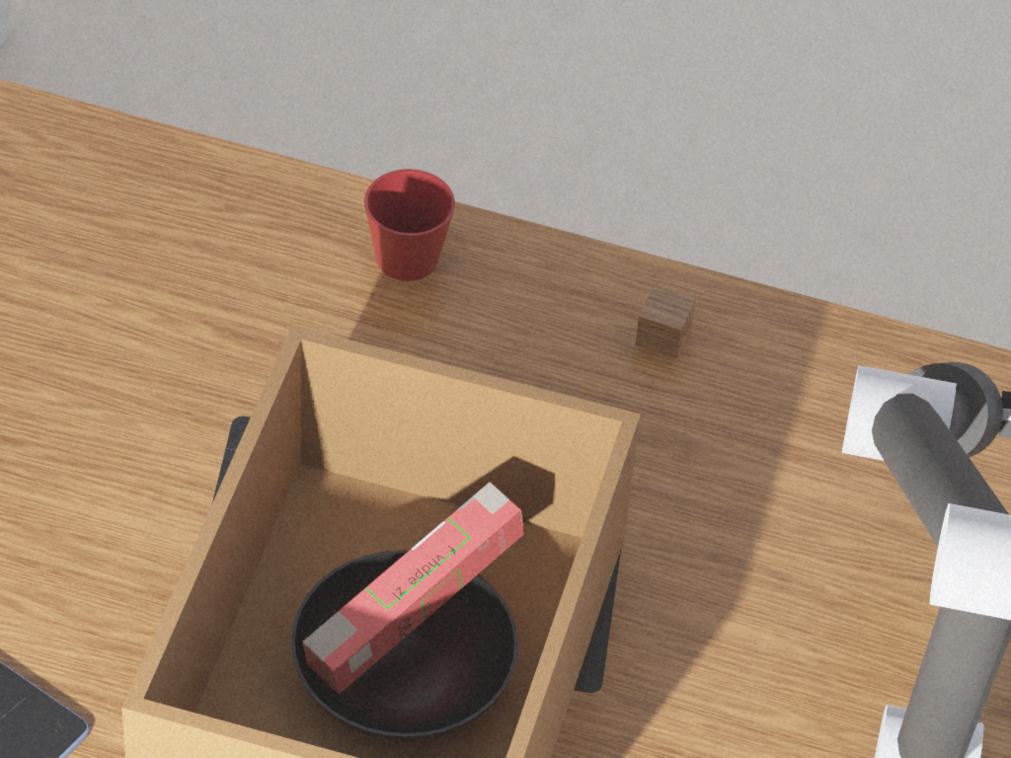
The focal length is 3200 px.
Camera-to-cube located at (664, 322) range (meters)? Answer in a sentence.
That's 2.85 m.
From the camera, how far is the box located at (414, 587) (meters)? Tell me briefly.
Maybe 2.59 m.
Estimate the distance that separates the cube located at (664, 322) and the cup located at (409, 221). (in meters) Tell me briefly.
Estimated: 0.27 m.
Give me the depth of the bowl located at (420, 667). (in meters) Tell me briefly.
About 2.64 m from the camera.
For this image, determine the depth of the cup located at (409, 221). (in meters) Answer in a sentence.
That's 2.94 m.
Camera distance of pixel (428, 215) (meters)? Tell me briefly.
About 2.93 m from the camera.
